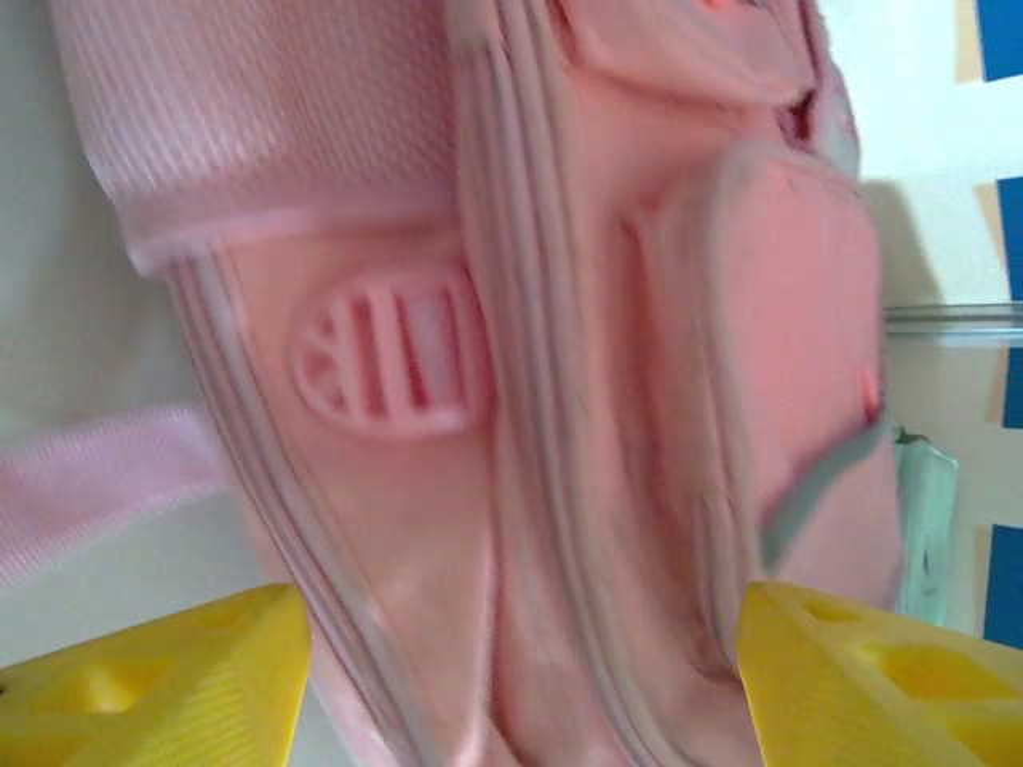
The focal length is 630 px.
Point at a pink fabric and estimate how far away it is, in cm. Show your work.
Pixel: (75, 486)
Edge pixels: (68, 432), (115, 532)
Span in the image = √((115 − 68)² + (532 − 432)²) = 110 px
Physical span ≈ 2.8 cm
Distance from the camera = focal length × physical span ÷ span in the image = 630 × 2.8 ÷ 110 = 16.0 cm
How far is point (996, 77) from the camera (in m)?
0.43
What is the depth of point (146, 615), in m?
0.17
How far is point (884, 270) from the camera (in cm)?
69.1
